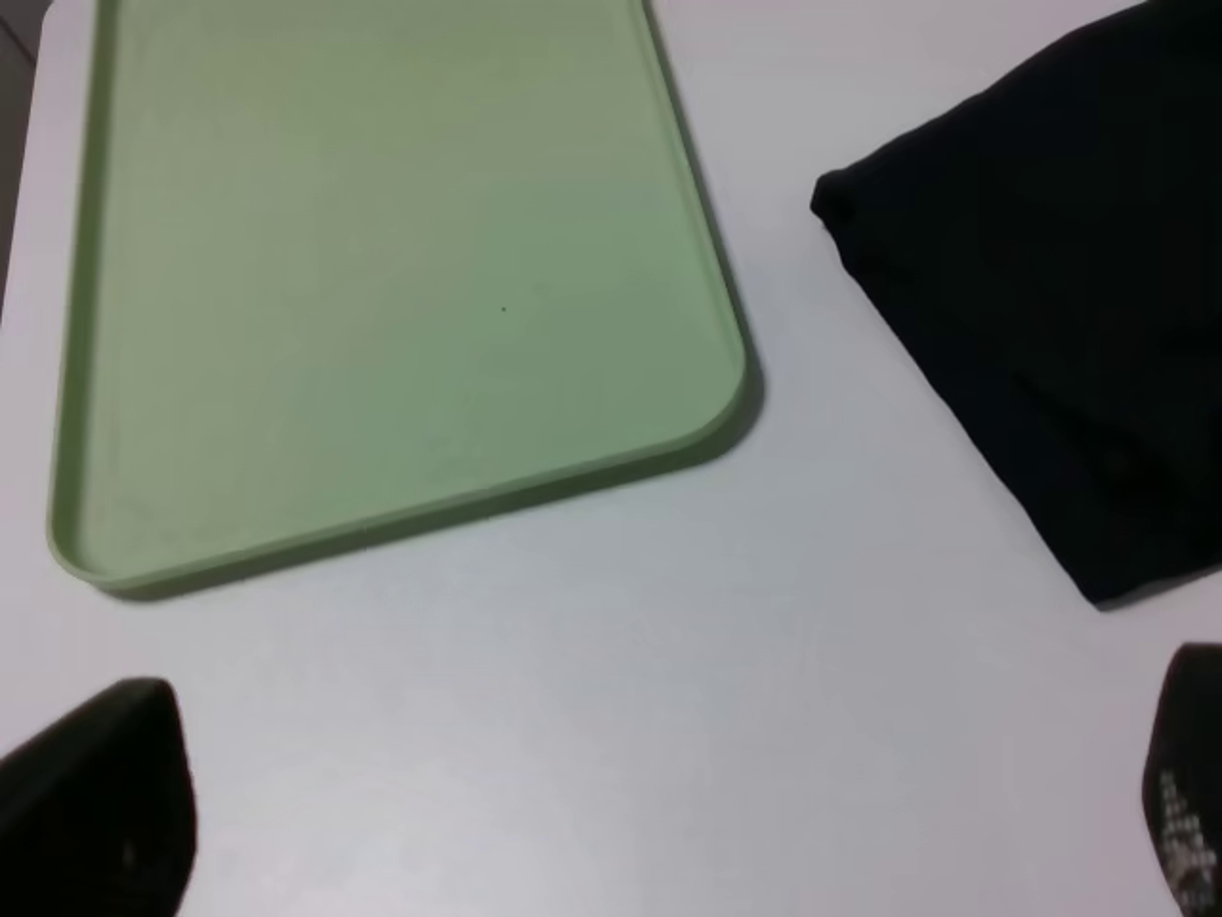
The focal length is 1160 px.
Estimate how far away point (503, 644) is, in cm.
38.9
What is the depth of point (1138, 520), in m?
0.362
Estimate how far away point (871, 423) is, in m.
0.408
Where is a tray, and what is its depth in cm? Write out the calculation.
Pixel: (380, 266)
Edges: (71, 298), (736, 298)
Size in the image = 736 − 71 = 665 px
Physical size ≈ 27.7 cm
Depth = focal length × physical size ÷ size in the image = 1160 × 27.7 ÷ 665 = 48.3 cm
